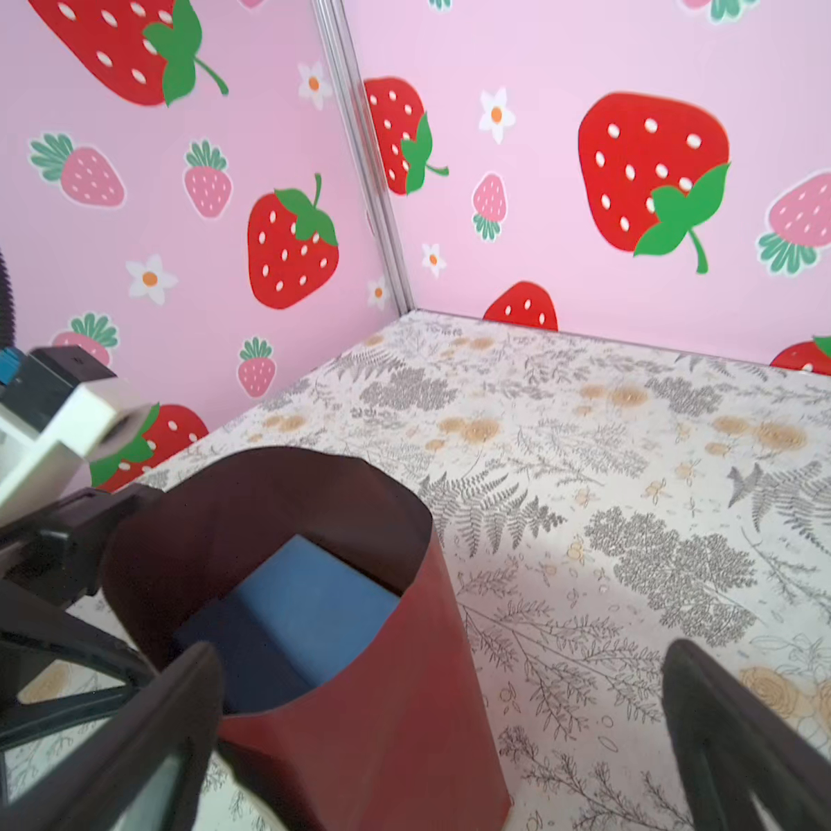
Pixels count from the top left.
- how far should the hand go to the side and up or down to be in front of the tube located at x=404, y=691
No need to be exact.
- Left 1 centimetre, down 6 centimetres
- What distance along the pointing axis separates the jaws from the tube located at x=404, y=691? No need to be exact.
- Roughly 4 centimetres
